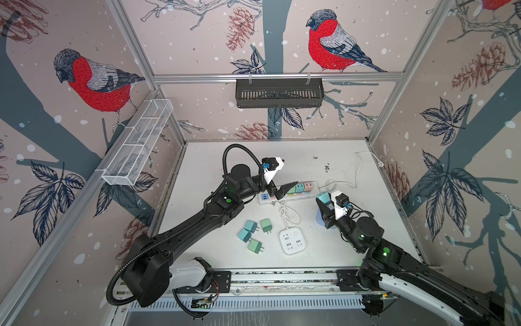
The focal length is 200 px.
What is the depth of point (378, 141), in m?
1.217
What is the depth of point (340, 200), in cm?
58.3
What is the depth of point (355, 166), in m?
1.106
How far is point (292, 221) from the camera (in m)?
0.900
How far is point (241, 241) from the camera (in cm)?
84.3
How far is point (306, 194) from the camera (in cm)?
96.5
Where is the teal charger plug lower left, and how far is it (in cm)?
(245, 235), 83.8 cm
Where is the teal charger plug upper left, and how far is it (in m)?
(251, 226), 0.865 m
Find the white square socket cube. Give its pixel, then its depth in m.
(292, 240), 0.824 m
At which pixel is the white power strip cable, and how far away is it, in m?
(381, 164), 1.144 m
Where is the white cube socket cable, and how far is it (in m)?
(289, 215), 0.923 m
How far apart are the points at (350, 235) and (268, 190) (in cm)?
28.9
